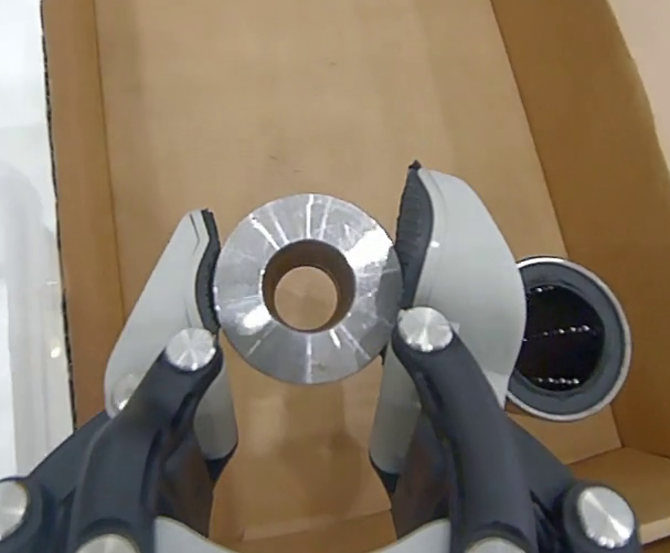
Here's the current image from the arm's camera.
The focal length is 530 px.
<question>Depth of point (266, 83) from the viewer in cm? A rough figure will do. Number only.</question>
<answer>24</answer>
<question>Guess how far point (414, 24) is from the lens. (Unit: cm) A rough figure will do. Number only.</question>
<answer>26</answer>
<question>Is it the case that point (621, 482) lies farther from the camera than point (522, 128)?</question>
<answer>no</answer>
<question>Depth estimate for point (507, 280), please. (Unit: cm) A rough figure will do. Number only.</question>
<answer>10</answer>
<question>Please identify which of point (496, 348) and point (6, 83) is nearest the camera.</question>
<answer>point (496, 348)</answer>
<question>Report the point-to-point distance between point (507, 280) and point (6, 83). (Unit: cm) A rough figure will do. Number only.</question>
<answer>25</answer>
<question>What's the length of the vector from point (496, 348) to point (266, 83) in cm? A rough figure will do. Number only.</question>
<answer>19</answer>
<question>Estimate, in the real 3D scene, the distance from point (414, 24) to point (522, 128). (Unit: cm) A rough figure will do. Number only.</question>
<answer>8</answer>
